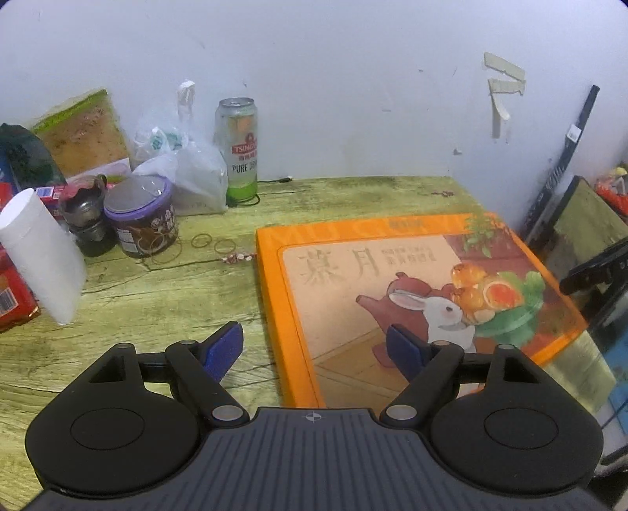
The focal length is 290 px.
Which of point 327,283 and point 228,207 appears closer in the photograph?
point 327,283

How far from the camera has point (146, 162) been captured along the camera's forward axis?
378 millimetres

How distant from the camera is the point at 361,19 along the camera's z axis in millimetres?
361

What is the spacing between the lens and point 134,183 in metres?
0.35

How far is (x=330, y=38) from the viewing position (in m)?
0.38

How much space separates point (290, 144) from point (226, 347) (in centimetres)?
44.8

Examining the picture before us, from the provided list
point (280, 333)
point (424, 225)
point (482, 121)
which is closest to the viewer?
point (280, 333)

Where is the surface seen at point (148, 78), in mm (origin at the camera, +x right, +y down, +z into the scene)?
(-257, -276, 335)

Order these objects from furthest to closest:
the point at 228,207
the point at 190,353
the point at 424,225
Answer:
1. the point at 228,207
2. the point at 424,225
3. the point at 190,353

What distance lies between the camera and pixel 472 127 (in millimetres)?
569

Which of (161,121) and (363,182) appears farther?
(363,182)

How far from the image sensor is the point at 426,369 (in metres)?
0.08

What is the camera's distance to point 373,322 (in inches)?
10.27

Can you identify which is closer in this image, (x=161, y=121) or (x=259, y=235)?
(x=259, y=235)

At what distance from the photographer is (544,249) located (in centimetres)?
84.2

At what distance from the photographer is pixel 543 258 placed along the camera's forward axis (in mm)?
851

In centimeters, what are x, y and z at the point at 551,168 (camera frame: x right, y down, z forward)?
(82.8, -31.5, 74.7)

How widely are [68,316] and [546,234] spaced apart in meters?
1.26

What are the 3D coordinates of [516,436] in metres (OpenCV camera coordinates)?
(0.044, 0.039, 0.044)

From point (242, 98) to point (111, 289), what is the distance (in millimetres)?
336

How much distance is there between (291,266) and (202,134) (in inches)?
9.56

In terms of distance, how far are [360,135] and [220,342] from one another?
504mm

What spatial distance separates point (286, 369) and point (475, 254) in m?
0.28
